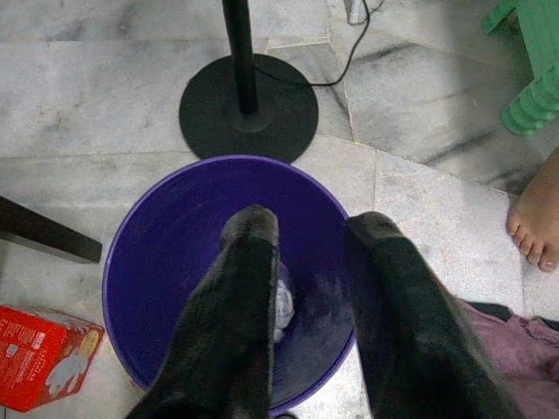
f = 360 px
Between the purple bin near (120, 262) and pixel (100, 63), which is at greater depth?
Pixel (100, 63).
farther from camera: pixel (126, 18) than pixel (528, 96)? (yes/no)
Yes.
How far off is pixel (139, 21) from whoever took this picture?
Approx. 80.8 cm.
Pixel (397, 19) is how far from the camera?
Approx. 81.9 cm.
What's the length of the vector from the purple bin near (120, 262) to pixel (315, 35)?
Approx. 66.5 cm.
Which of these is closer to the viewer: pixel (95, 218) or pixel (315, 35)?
Pixel (95, 218).
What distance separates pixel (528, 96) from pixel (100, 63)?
Approx. 88.8 cm.
